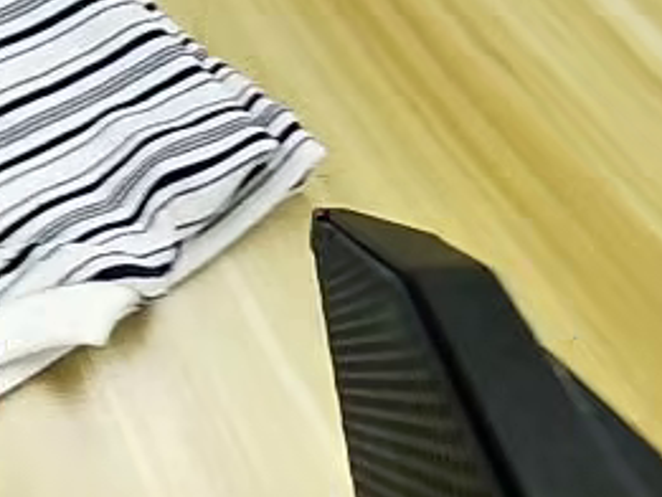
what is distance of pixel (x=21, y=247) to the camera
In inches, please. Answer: 7.5in
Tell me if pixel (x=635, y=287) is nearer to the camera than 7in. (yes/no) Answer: no
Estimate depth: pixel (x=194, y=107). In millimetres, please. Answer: 217mm
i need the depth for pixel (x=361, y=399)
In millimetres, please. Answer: 88mm
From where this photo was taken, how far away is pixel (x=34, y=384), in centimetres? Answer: 18.1cm
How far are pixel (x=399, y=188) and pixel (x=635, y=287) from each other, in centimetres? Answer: 7.8cm
